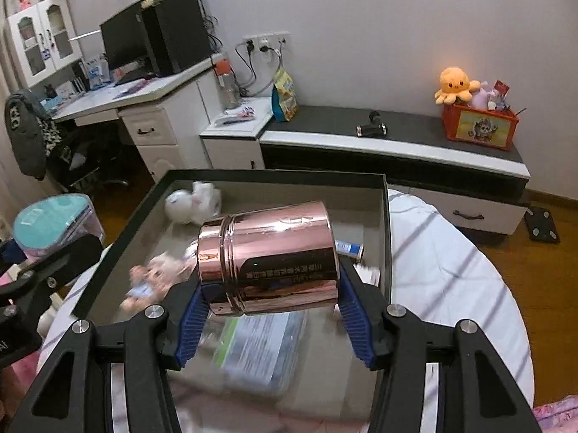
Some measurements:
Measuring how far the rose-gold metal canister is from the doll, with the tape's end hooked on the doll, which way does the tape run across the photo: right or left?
right
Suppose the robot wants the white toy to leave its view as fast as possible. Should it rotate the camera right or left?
right
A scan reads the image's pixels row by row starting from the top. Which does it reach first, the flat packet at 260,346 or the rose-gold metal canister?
the rose-gold metal canister
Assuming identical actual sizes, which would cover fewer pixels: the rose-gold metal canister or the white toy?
the white toy
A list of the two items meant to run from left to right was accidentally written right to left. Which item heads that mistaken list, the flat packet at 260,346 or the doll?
the flat packet
